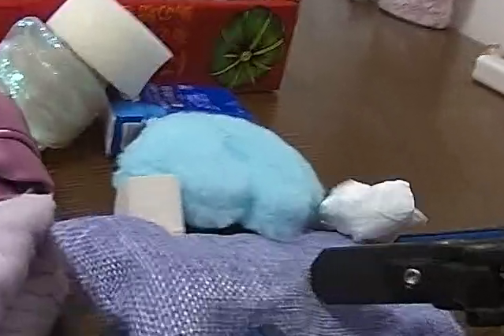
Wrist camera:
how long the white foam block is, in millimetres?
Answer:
Around 57 mm long.
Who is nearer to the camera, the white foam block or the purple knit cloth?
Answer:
Should be the purple knit cloth.
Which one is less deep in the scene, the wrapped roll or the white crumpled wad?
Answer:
Pretty sure it's the white crumpled wad.
